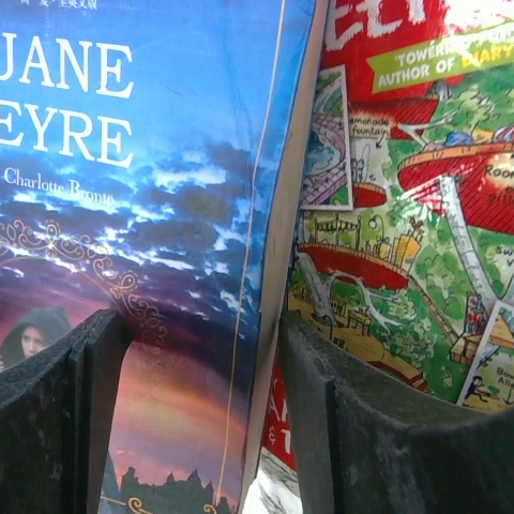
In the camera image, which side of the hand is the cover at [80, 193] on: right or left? Left
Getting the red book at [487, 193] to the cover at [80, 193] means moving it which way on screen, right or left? Left
